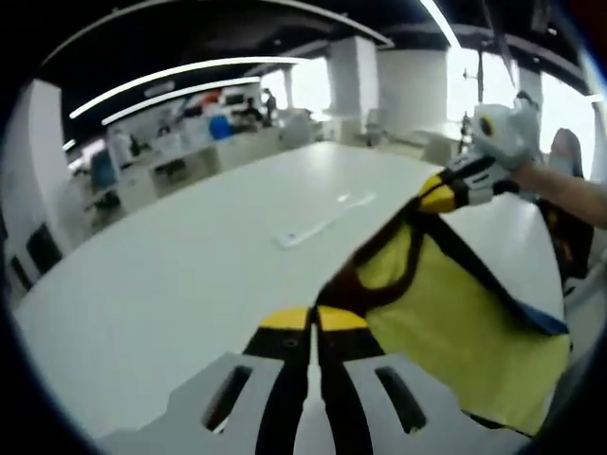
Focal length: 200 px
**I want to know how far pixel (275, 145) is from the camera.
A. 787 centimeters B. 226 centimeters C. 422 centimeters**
B.

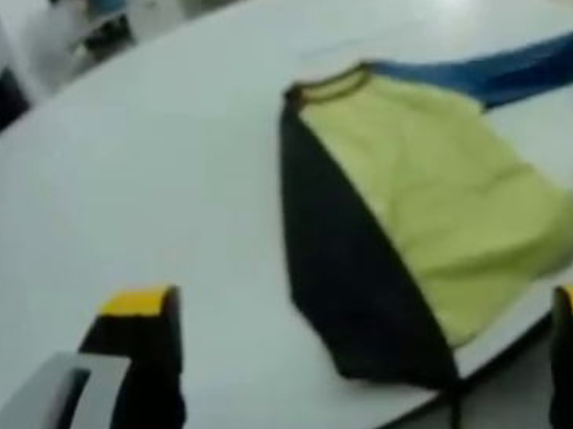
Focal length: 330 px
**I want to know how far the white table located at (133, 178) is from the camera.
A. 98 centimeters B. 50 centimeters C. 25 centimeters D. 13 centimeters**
B.

